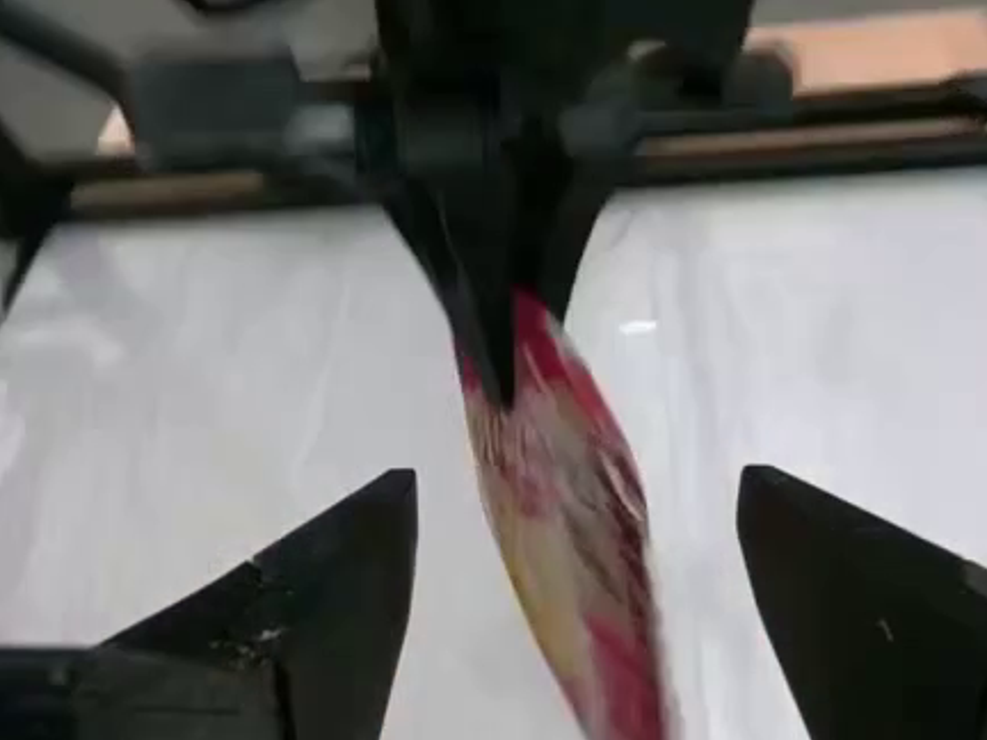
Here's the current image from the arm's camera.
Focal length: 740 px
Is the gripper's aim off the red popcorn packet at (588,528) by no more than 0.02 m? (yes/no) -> no
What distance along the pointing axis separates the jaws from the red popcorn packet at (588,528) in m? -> about 0.046 m
